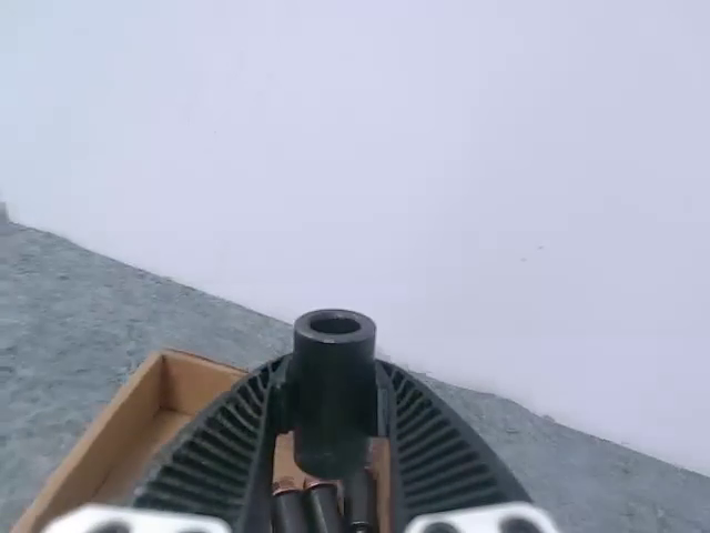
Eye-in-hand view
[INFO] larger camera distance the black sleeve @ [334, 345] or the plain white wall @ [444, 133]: plain white wall
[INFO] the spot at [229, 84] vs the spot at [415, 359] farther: spot at [415, 359]
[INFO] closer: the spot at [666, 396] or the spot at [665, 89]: spot at [665, 89]
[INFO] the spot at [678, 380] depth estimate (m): 0.419
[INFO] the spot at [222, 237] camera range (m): 0.421
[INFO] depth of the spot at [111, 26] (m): 0.369
